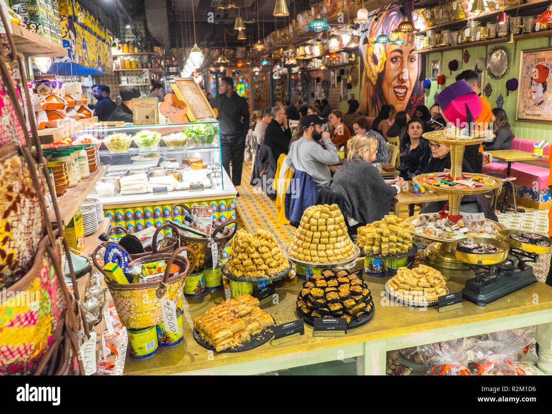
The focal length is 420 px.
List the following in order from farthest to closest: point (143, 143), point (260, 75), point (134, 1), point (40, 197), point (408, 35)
point (260, 75), point (134, 1), point (408, 35), point (143, 143), point (40, 197)

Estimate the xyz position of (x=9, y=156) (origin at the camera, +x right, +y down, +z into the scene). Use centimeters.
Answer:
(-56, -11, 88)

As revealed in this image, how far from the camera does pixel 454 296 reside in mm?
2119

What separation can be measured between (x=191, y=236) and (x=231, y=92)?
6.94 meters

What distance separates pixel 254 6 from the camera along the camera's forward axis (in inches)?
655

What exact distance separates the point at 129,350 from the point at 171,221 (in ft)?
2.28

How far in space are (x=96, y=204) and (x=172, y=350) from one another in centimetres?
176

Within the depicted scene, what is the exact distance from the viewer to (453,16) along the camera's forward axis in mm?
8217

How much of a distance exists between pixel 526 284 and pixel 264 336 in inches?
60.8

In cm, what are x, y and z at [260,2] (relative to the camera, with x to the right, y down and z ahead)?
(-59, -772, 1588)

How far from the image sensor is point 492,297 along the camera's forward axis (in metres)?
2.17

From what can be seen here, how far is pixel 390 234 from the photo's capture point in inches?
97.1

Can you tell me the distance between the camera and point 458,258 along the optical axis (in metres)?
2.35

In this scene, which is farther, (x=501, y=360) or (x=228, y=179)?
(x=228, y=179)

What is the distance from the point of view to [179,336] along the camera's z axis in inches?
72.9

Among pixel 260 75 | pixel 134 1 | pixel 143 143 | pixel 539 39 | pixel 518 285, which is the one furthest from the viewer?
pixel 260 75

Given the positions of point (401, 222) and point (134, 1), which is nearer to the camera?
point (401, 222)

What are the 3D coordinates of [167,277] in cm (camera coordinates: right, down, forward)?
(-42, 27, 162)

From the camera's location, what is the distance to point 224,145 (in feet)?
28.6

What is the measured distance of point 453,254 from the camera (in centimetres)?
266

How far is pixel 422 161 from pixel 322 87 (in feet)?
42.8

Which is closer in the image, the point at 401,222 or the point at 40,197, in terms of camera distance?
the point at 40,197

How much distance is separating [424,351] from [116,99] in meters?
12.9
